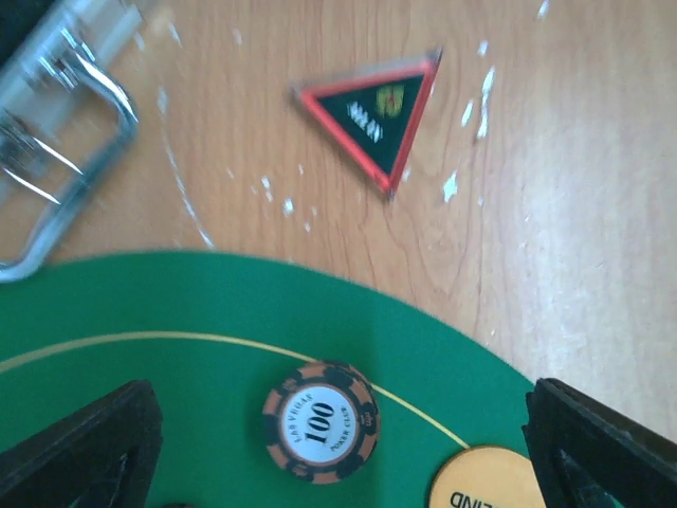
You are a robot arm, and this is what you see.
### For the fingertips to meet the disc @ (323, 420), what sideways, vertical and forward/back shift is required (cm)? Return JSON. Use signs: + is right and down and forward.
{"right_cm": -0.6, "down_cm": 4.1, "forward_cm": 3.5}

